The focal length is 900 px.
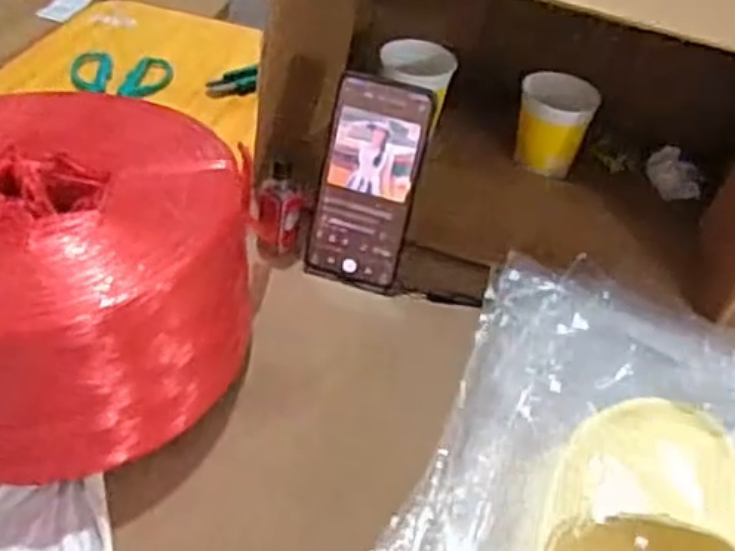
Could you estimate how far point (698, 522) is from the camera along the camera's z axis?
495 millimetres

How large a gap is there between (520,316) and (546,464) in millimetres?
116

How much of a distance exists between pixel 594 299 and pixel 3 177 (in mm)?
424

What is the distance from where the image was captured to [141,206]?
0.566 metres

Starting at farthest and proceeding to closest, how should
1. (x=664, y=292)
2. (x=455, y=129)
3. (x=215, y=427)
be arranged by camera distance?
(x=455, y=129) > (x=664, y=292) > (x=215, y=427)

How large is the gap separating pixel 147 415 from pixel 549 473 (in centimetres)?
25.5

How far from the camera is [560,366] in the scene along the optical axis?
60.4 cm

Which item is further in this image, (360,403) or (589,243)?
(589,243)

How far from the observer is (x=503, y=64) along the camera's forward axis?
92.4 cm

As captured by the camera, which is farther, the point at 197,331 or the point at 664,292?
the point at 664,292

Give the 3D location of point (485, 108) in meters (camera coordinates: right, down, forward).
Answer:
(0.123, -0.175, 0.930)

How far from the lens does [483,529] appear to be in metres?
0.540

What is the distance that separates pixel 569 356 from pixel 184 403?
25.7cm

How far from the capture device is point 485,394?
0.612 meters

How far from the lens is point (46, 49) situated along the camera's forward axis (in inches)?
40.61

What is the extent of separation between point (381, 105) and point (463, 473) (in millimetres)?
281

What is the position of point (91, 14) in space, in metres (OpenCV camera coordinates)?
(-0.338, -0.320, 1.076)

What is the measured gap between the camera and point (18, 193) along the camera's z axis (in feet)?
1.845

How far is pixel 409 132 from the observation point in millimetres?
680

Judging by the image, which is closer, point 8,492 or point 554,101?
point 8,492

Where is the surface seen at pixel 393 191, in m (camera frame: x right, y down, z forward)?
(0.020, -0.066, 0.702)

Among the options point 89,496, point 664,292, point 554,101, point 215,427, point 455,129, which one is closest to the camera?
point 89,496

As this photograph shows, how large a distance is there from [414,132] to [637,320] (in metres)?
0.221
